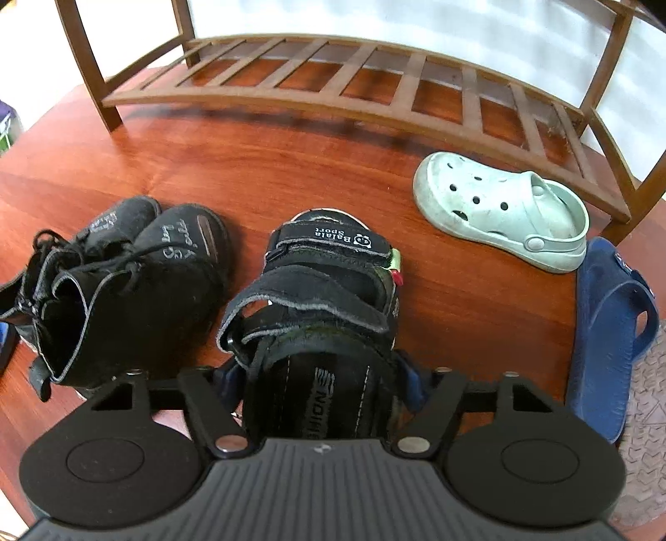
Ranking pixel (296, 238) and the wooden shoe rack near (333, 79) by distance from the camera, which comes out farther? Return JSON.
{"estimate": "wooden shoe rack near (333, 79)"}
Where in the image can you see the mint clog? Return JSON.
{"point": [499, 212]}
